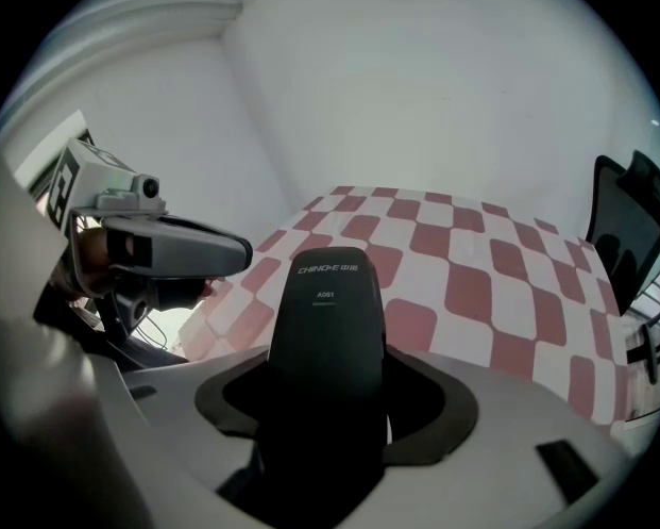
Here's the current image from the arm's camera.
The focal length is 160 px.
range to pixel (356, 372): 3.0 inches.
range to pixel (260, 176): 46.2 inches.
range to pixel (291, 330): 3.6 inches.
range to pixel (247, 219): 47.1 inches.
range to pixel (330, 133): 32.3 inches.
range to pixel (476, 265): 7.6 inches.
